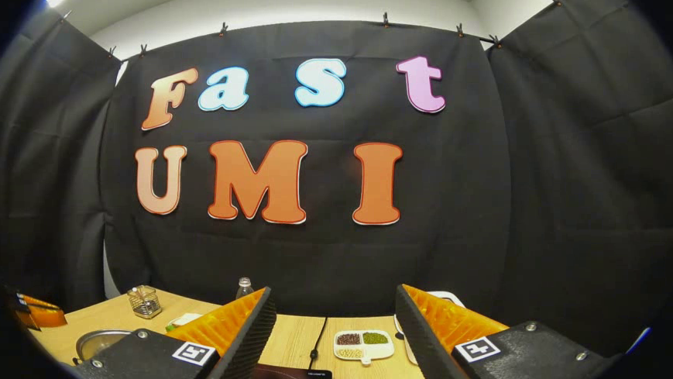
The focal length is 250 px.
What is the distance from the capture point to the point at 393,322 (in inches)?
26.48

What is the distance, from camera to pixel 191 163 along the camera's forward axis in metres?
0.840

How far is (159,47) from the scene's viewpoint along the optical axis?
0.886 metres

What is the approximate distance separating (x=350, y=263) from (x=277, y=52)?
0.978m

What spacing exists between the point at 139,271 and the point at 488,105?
5.660ft

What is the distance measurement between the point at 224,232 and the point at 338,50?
0.916 metres

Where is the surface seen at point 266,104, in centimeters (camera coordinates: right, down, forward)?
(-26.2, -35.8, 84.9)

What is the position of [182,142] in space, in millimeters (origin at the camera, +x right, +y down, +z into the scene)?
(-618, -207, 844)

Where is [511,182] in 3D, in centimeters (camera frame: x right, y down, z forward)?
(70.6, -2.5, 82.2)

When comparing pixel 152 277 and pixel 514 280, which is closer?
pixel 514 280

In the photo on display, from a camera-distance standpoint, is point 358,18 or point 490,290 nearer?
point 490,290

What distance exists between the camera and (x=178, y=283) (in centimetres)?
82.3

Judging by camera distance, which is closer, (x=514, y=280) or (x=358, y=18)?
(x=514, y=280)

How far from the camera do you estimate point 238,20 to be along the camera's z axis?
42.48 inches

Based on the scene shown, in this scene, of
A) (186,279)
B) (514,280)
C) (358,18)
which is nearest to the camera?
(514,280)

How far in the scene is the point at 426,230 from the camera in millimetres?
827

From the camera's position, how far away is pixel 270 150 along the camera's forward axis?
843 mm

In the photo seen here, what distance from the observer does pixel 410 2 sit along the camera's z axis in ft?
3.735

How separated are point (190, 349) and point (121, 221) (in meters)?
1.197

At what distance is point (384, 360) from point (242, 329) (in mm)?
576

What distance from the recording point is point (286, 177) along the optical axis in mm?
842

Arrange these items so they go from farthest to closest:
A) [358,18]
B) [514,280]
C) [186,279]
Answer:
[358,18] > [186,279] > [514,280]

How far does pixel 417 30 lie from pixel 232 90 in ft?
2.874
